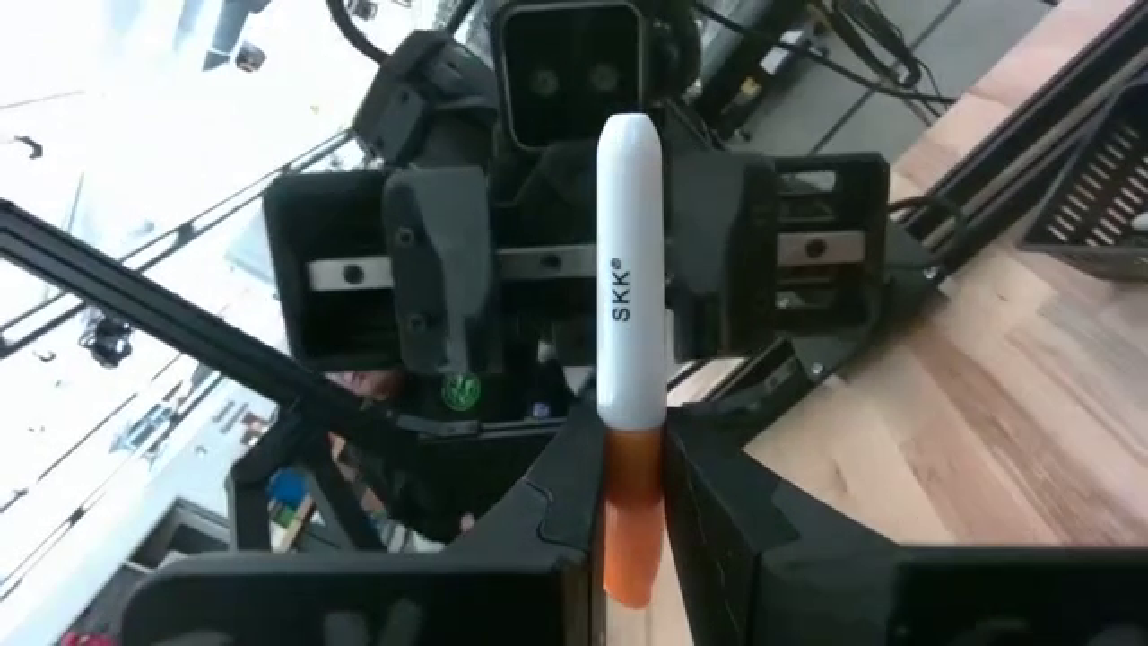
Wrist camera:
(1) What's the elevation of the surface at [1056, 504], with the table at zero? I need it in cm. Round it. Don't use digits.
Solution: zero centimetres
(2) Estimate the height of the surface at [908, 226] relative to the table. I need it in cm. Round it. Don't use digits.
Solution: two centimetres
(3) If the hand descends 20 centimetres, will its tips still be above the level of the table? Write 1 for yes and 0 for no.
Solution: 1
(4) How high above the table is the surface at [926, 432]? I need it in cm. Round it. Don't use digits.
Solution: zero centimetres
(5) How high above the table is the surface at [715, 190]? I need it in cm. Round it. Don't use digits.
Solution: twenty-six centimetres
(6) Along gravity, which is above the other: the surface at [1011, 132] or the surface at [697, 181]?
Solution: the surface at [697, 181]
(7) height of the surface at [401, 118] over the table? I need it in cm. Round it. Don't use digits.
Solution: thirty-six centimetres
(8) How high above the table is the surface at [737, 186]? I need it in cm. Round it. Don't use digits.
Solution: twenty-six centimetres
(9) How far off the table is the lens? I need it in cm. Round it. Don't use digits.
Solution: thirty-two centimetres
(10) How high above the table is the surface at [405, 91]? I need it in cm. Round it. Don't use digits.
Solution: thirty-six centimetres
